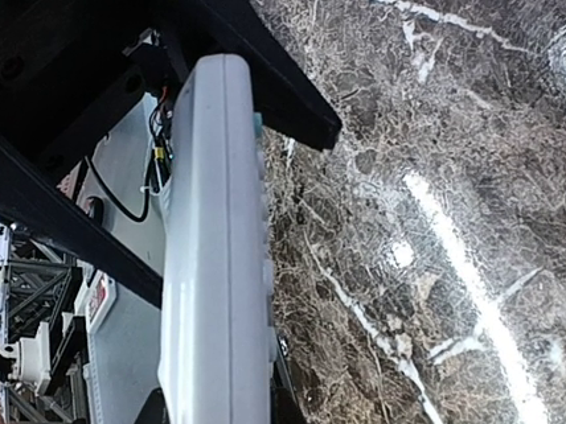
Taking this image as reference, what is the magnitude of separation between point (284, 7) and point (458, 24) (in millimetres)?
184

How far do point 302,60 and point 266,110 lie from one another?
234mm

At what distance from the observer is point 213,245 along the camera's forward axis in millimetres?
81

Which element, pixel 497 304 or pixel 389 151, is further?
pixel 389 151

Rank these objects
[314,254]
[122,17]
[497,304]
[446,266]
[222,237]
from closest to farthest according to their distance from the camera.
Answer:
1. [222,237]
2. [122,17]
3. [497,304]
4. [446,266]
5. [314,254]

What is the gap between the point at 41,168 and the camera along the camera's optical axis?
0.13m

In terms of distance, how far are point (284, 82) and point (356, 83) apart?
0.623 ft

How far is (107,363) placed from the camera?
616 millimetres

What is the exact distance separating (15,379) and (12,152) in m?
1.09

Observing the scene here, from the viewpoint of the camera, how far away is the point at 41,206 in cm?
9.3

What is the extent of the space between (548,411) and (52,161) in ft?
0.72

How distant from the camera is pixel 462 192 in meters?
0.21

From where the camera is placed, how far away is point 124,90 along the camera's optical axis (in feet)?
0.49

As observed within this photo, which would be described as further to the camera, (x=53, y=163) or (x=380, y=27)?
(x=380, y=27)

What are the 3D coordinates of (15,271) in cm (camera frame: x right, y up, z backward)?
(-203.4, -49.3, -303.7)

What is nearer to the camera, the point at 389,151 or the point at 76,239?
the point at 76,239

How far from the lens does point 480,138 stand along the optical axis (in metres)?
0.21

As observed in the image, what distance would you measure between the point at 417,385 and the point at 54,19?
0.741 ft

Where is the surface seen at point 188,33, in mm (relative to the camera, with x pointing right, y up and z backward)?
(-26, 50, -119)

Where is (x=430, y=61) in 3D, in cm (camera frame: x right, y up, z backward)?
(8.4, 8.2, -23.6)

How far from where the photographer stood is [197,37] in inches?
4.62

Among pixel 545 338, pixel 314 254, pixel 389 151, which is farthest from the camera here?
pixel 314 254

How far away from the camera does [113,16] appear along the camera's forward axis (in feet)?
0.40
